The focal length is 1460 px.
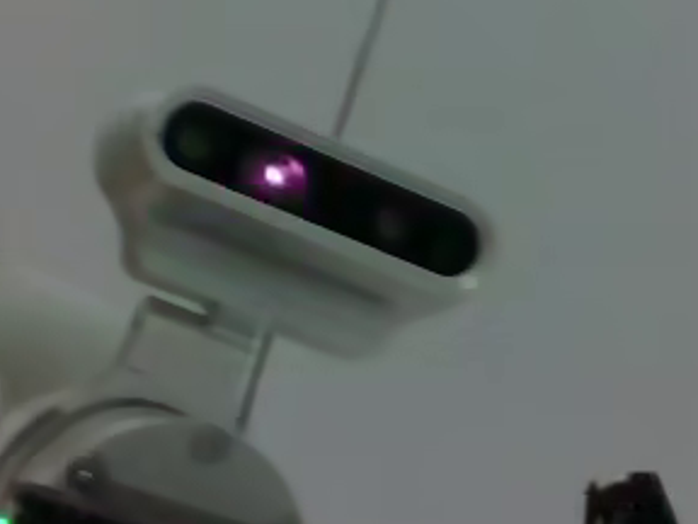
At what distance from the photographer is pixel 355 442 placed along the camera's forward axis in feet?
2.45

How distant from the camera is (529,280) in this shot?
0.75 metres

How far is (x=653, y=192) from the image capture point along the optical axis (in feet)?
2.44

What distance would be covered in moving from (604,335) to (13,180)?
0.31m

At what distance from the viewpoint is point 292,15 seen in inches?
27.15

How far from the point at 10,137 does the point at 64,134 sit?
0.081 feet

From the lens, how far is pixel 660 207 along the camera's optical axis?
29.34 inches

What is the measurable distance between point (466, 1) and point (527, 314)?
0.16m

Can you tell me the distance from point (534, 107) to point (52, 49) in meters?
0.23

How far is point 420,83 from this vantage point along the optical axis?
2.335ft

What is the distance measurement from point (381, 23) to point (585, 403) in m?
0.23

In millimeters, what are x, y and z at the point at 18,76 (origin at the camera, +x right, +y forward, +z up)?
(-153, 684, 86)

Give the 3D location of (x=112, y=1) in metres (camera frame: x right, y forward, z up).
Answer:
(-0.109, 0.678, 0.121)

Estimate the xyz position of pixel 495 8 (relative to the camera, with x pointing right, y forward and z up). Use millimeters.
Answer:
(72, 712, 124)

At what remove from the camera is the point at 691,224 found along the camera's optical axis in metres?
0.75

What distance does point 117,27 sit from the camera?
68.1cm

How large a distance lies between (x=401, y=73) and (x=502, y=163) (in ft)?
0.23

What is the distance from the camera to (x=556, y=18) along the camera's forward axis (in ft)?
2.36
